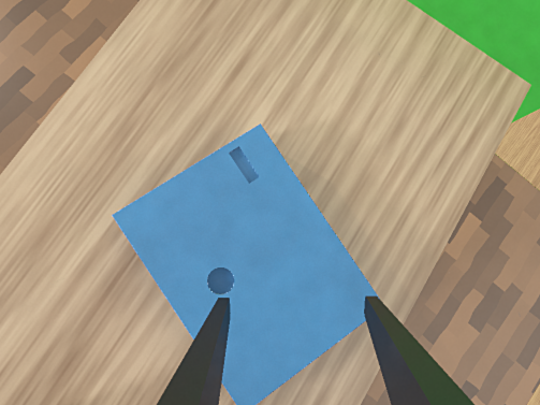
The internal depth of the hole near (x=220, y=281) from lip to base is 0.7 centimetres.
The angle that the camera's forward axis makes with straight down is 12°.
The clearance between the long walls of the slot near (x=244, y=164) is 0.8 centimetres.
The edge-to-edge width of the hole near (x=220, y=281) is 1.6 centimetres.
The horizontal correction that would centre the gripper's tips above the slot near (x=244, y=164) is 8.3 centimetres.
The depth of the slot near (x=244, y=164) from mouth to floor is 0.3 centimetres.
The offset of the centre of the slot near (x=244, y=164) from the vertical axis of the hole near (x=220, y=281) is 7.2 centimetres.
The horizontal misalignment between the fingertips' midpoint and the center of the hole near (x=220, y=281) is 3.7 centimetres.
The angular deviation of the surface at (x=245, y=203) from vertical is 90°.
